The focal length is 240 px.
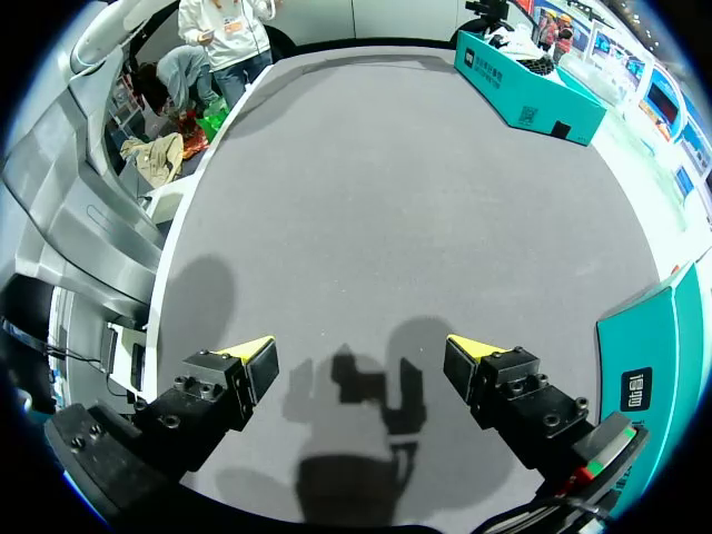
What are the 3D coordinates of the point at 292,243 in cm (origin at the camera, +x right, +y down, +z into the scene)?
(-8.3, -1.6, 27.6)

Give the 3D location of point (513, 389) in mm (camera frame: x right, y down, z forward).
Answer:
(48, 42, 53)

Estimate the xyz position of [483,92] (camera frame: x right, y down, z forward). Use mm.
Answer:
(298, -398, 416)

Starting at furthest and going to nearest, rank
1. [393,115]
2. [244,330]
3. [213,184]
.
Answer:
[393,115], [213,184], [244,330]

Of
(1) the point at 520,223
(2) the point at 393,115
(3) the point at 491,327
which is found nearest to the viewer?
(3) the point at 491,327

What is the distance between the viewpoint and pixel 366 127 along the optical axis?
0.368m

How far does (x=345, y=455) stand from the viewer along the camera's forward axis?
0.168 meters

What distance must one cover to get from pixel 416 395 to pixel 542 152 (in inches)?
18.54

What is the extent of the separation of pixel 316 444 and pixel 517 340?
0.234 metres

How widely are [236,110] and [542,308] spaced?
76.6cm

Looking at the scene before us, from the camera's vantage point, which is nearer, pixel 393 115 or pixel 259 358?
pixel 259 358

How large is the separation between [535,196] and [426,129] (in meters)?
0.214

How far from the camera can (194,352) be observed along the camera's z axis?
0.730 feet

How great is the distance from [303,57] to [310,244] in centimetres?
86.7

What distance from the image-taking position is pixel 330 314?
9.25 inches

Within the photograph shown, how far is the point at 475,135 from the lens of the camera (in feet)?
1.143

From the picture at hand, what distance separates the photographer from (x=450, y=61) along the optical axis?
551mm

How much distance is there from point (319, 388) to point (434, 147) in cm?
36.5

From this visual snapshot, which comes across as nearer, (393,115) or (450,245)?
(450,245)

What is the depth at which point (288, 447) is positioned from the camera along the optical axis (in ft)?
0.566

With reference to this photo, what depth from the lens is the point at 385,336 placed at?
0.724ft

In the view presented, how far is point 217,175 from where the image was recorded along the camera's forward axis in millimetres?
359

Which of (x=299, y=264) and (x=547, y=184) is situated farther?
(x=547, y=184)
